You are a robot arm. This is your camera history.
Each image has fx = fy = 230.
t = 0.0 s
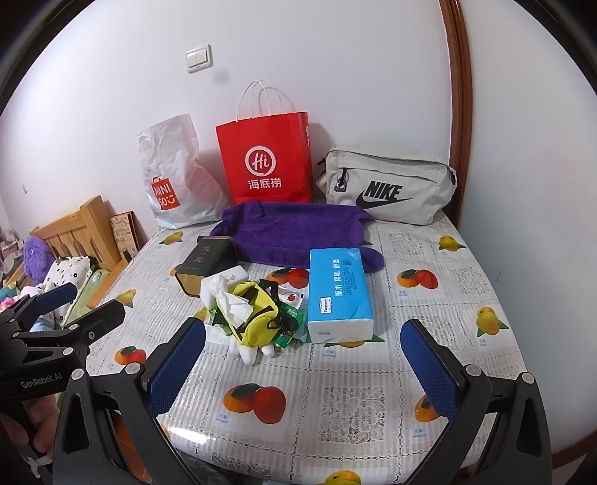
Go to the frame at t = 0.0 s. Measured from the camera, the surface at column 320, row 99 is 56 cm away.
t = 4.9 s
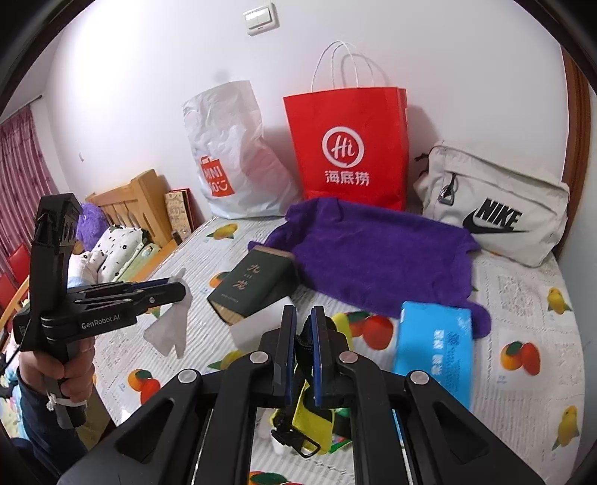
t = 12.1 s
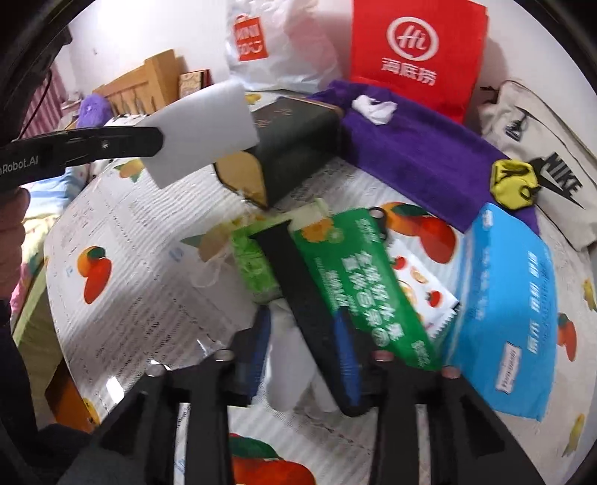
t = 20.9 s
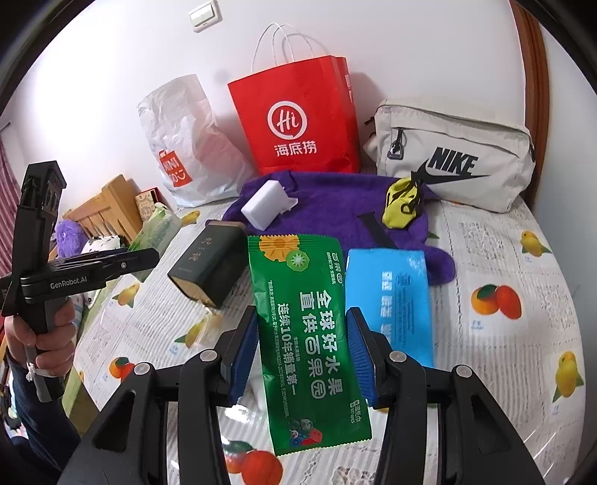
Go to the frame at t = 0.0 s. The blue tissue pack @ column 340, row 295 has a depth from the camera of 31 cm.
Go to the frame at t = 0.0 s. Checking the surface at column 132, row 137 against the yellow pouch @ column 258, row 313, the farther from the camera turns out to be the surface at column 132, row 137.
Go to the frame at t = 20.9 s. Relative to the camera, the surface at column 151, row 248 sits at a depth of 18 cm.
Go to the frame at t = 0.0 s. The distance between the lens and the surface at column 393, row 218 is 56 cm.
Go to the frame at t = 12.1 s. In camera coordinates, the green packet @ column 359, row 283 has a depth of 13 cm.
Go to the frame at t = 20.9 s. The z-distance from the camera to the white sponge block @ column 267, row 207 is 39 cm.
